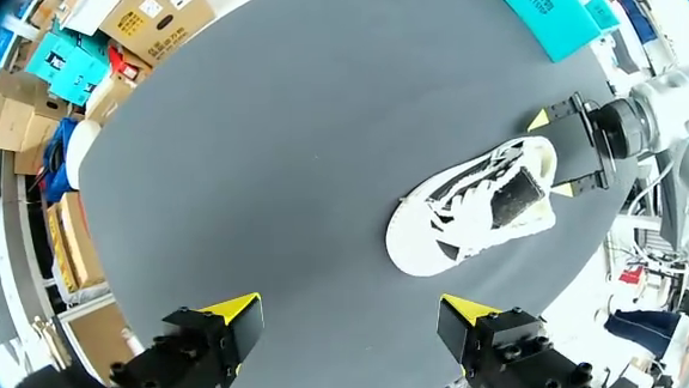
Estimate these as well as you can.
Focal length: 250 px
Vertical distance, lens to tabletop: 30 cm.
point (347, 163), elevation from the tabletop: 0 cm.
